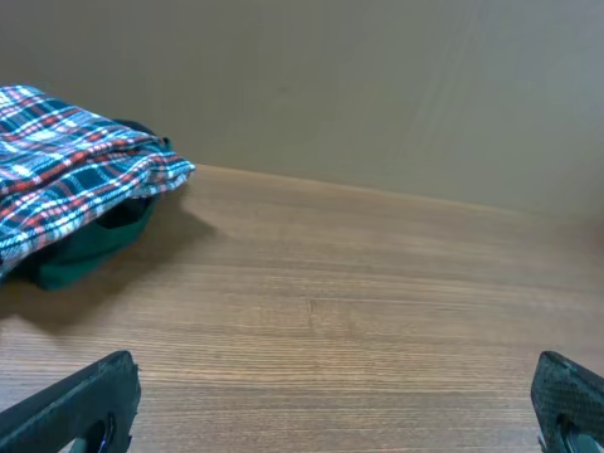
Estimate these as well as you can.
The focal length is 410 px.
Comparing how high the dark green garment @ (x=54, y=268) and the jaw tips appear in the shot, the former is higher.
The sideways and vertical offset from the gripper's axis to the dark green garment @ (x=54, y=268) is 22.7 cm left and 9.9 cm down.
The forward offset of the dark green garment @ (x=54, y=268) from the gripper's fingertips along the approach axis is 20.4 cm.
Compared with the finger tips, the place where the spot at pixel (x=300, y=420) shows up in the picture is lower.
